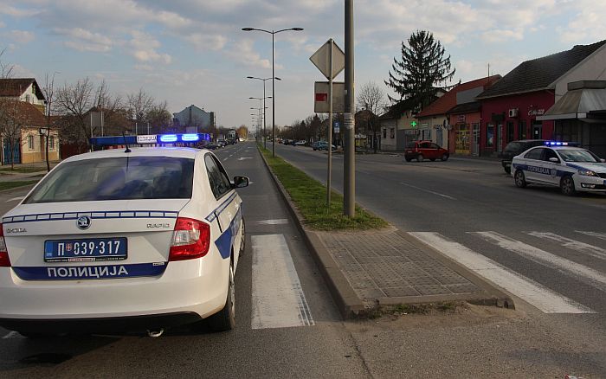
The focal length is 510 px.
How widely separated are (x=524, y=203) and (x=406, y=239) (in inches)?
269

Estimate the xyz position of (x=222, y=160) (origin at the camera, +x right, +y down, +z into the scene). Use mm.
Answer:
(-6501, -2354, 41312)

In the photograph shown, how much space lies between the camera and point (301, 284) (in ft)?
19.4

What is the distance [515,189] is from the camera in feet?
56.5

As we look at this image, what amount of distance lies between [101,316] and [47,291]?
0.43 m

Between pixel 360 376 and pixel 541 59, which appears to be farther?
pixel 541 59

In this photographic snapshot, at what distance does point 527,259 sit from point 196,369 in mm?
5098

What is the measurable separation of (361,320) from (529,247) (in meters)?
4.32

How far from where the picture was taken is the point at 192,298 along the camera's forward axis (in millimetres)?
3771

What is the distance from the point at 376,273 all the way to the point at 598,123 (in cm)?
2766

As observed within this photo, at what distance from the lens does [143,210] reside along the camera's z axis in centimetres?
385

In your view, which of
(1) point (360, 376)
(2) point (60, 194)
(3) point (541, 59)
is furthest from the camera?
(3) point (541, 59)

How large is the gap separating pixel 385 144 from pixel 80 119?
161ft

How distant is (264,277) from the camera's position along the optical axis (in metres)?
6.21

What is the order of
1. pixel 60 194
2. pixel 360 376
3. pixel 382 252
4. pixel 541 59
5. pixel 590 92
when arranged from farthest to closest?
1. pixel 541 59
2. pixel 590 92
3. pixel 382 252
4. pixel 60 194
5. pixel 360 376

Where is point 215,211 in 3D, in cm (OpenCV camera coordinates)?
(-78, 20, 453)

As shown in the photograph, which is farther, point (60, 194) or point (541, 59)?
point (541, 59)

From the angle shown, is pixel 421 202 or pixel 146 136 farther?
pixel 421 202

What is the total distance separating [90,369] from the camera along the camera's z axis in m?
3.78

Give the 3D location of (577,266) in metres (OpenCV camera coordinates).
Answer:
(3.58, 1.00, 6.63)

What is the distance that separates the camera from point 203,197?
14.5 feet

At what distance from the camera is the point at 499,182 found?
65.0 ft

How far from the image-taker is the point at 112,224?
3717 millimetres
